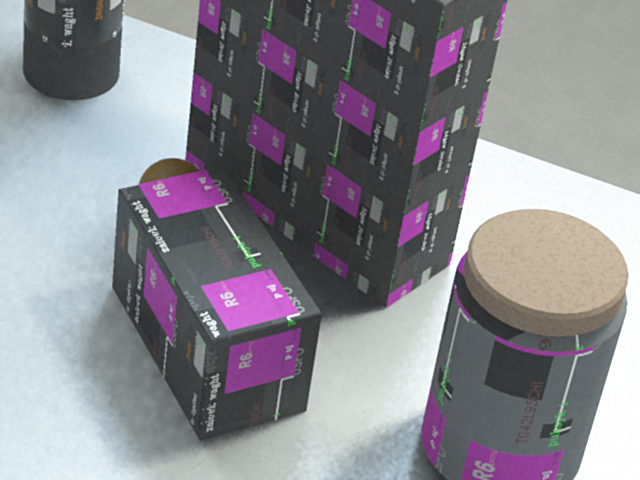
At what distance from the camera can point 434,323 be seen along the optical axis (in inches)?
43.79

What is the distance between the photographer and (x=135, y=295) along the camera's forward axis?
1.069m

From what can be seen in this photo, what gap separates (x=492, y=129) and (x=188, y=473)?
1.825 metres

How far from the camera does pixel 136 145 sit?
3.931ft

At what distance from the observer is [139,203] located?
3.440 feet

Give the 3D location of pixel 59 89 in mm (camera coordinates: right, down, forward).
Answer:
(-158, -92, 1218)

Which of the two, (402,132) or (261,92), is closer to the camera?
(402,132)

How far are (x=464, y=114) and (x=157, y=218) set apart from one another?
0.171 meters

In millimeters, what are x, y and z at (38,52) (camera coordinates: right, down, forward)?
(-170, -113, 1207)

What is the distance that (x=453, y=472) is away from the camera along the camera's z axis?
1012 millimetres

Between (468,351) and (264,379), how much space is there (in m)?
0.114

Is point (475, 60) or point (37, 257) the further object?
point (37, 257)

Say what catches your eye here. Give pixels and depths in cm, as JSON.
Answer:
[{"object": "jar", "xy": [525, 348], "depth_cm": 94.1}]

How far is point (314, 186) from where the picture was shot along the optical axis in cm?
111.3

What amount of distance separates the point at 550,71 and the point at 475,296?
1.992 m

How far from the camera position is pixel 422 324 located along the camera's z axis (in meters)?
1.111

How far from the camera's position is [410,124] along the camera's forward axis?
1035 millimetres

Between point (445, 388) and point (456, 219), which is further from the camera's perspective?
point (456, 219)
